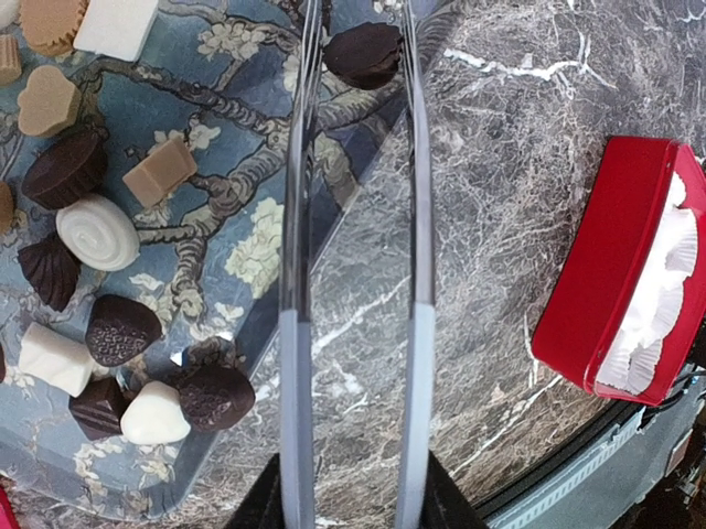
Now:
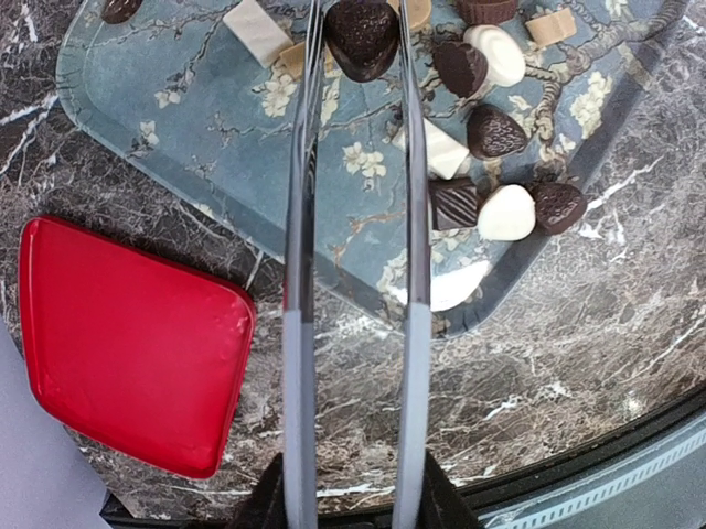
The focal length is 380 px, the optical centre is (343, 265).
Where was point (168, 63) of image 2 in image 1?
out of view
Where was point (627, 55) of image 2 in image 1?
[329, 152]
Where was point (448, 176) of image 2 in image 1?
[75, 394]
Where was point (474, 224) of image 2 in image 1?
[121, 432]
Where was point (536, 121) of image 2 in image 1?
[175, 298]
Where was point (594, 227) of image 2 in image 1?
hidden
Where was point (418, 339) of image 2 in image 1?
moved
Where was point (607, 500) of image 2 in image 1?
out of view
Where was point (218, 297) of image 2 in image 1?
out of view
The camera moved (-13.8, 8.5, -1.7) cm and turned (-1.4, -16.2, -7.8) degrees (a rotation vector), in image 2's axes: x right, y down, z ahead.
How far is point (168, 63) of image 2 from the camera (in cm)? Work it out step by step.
In image 1: out of view, so can't triangulate
Estimated depth ≈ 17.6 cm
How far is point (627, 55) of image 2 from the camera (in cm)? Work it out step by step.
In image 1: (329, 152)
Lens distortion: too large to triangulate
Estimated depth ≈ 17.0 cm
